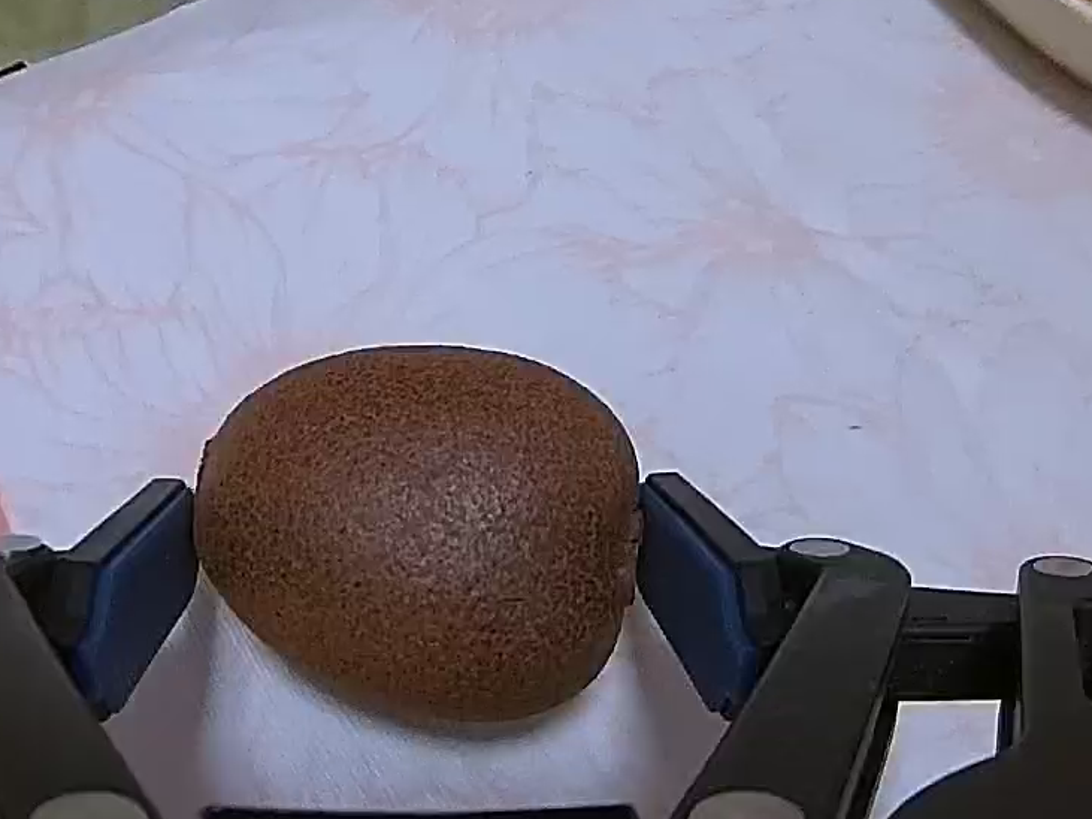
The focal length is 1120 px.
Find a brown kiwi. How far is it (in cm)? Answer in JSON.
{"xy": [417, 531], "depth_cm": 13.6}
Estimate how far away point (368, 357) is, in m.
0.155
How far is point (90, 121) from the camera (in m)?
0.229
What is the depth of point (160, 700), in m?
0.164
